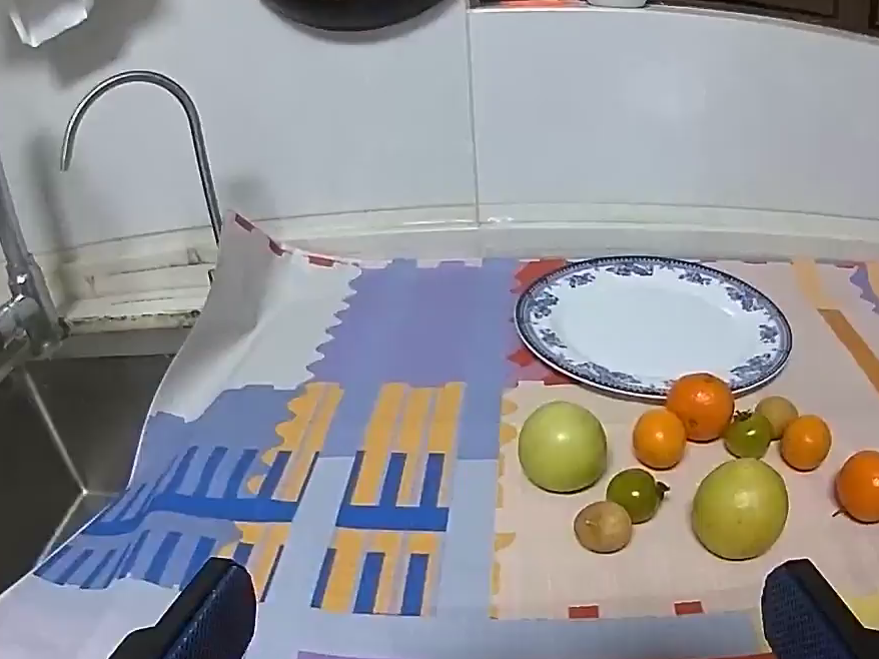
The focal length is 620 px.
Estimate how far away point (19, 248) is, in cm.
49.2
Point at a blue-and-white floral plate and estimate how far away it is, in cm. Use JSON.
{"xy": [624, 325], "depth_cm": 48.5}
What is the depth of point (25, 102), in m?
0.480
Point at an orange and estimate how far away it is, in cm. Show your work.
Position in the image: (696, 398)
Endpoints: (683, 377), (722, 432)
Apparent size = √((722 - 683)² + (432 - 377)²) = 67 px
Real size ≈ 4.1 cm
Distance = focal length × real size / apparent size = 620 × 4.1 / 67 = 37.9 cm
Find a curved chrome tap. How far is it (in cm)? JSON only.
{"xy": [28, 316], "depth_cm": 51.1}
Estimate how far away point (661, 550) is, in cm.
30.2
